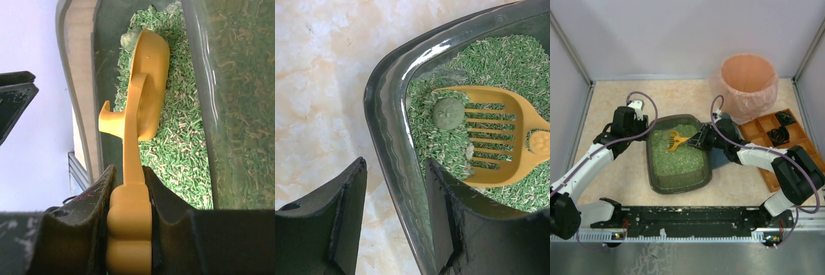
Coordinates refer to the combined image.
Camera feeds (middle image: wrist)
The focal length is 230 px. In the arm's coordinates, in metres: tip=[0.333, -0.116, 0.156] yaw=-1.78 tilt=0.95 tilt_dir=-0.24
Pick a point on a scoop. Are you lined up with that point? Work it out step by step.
Scoop: pixel (497, 140)
Where the gripper would land, going straight down: (394, 160)
Error right in the image ≈ 0.110 m
Error up in the image ≈ 0.020 m
Image right, in the arm's axes = (cos(yaw), sin(yaw)) = (cos(-1.78), sin(-1.78)) = (-0.208, -0.978)
Image up, in the arm's axes = (-sin(yaw), cos(yaw)) = (0.978, -0.208)
Move = error right × image right + error up × image up = 0.110 × (-0.208, -0.978) + 0.020 × (0.978, -0.208) = (-0.003, -0.112) m
New position = tip + move = (0.333, -0.116) + (-0.003, -0.112) = (0.330, -0.228) m
Distance to move = √((-0.003)² + (-0.112)²) = 0.112 m
Lined up (within 0.02 m)? 0.112 ≥ 0.02, so no
